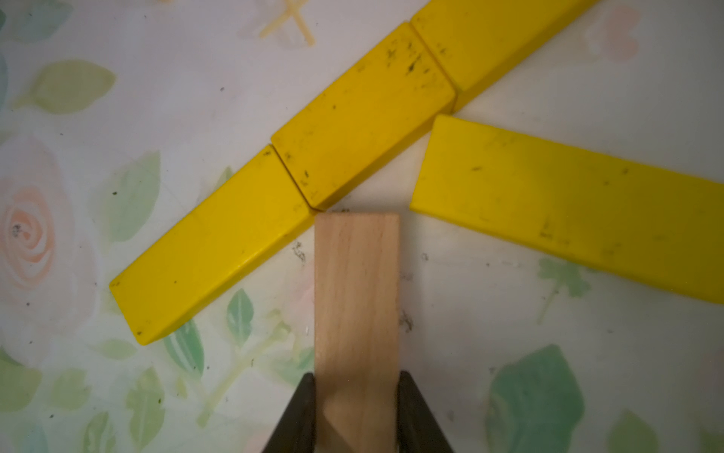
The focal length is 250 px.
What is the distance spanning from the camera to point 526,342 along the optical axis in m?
0.092

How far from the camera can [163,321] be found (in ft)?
0.348

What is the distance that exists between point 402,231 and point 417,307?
0.091 ft

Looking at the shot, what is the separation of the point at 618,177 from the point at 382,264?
7.7 centimetres

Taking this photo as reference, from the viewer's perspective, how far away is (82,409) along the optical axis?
0.422 ft

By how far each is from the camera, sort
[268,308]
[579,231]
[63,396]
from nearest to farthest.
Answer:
1. [579,231]
2. [268,308]
3. [63,396]

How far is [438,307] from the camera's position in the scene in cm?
9.6

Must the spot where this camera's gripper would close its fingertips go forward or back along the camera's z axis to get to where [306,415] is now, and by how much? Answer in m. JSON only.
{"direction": "back", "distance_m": 0.022}

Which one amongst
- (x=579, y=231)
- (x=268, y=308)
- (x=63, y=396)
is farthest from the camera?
(x=63, y=396)

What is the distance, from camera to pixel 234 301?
0.111 metres

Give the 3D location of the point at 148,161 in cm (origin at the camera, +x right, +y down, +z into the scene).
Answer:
(-9.5, -3.2, 11.6)

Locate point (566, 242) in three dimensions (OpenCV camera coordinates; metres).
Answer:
(0.068, 0.002, 0.081)

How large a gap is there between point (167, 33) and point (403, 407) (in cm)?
16.9

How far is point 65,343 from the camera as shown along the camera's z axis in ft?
0.423

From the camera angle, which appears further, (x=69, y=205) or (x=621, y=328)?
(x=69, y=205)

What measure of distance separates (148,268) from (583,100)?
176 millimetres

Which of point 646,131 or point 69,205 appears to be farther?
point 69,205

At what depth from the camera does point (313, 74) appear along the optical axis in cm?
10.2

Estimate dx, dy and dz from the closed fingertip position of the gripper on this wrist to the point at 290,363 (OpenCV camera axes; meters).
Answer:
(-0.028, 0.000, 0.013)

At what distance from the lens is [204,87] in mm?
110

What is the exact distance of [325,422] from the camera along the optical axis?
0.264 feet

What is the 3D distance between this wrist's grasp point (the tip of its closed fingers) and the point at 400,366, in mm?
18

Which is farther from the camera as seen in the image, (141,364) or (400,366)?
(141,364)

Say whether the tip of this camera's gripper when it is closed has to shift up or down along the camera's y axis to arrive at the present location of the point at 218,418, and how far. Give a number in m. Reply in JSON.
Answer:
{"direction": "down", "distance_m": 0.027}

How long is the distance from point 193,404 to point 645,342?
180 millimetres

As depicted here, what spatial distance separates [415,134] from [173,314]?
11.8 centimetres

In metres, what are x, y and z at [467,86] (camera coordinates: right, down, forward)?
(0.038, -0.047, 0.086)
